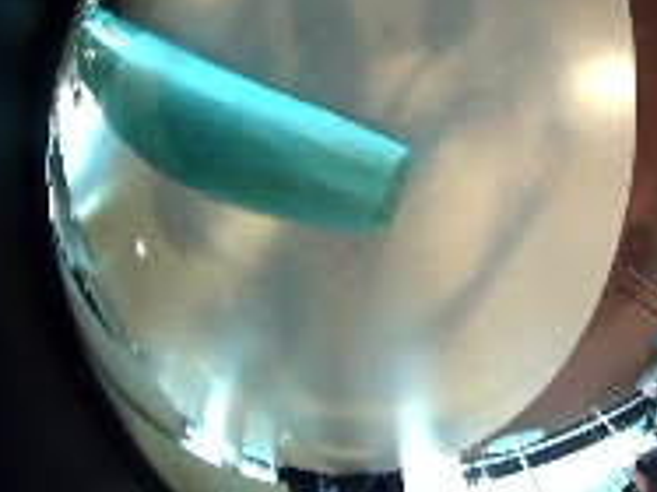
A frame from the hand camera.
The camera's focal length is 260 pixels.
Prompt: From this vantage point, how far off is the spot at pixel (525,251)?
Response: about 10.8 centimetres

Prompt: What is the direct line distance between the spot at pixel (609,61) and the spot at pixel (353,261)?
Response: about 15.4 centimetres

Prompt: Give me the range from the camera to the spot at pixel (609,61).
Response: about 4.6 centimetres

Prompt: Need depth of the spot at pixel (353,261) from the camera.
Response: about 13.7 centimetres

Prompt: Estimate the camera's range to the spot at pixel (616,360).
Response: about 120.8 centimetres

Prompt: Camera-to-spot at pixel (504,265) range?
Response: about 11.6 centimetres

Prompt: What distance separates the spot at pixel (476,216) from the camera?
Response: about 10.6 centimetres

